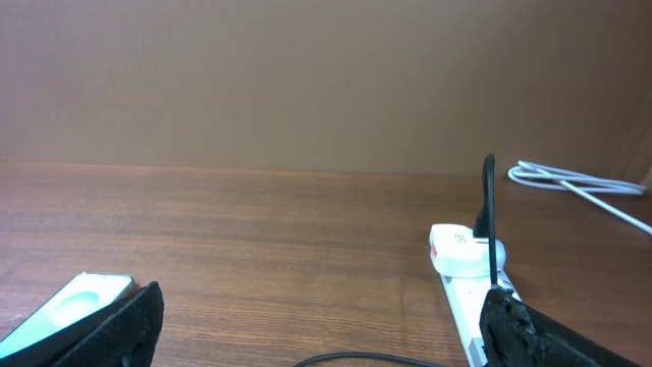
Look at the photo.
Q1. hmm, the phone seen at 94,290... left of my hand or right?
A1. The phone seen at 94,290 is positioned to the gripper's left.

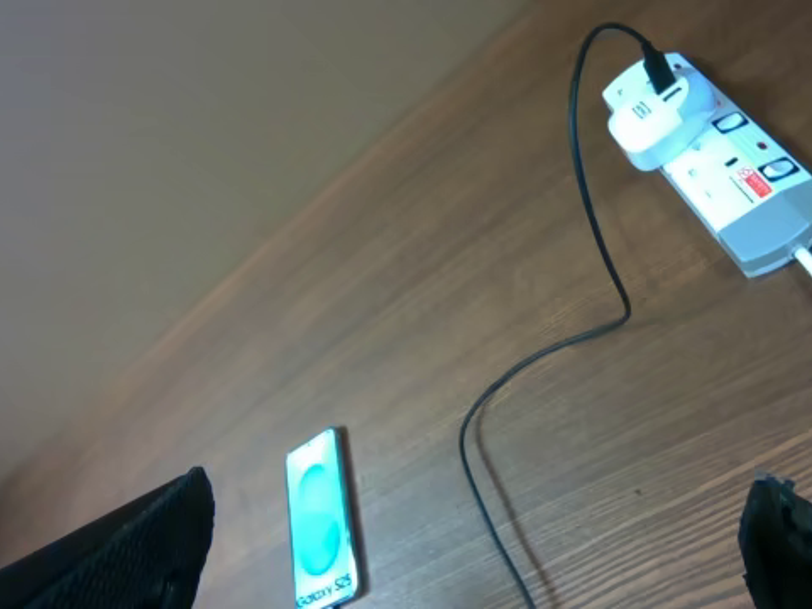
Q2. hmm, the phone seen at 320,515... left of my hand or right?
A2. The phone seen at 320,515 is positioned to the gripper's left.

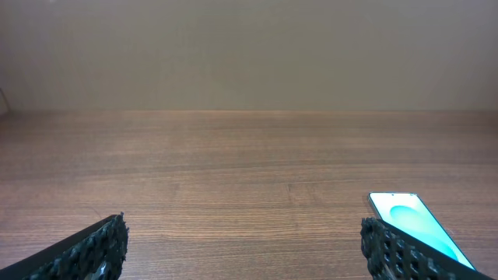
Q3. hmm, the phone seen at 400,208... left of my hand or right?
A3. The phone seen at 400,208 is positioned to the gripper's right.

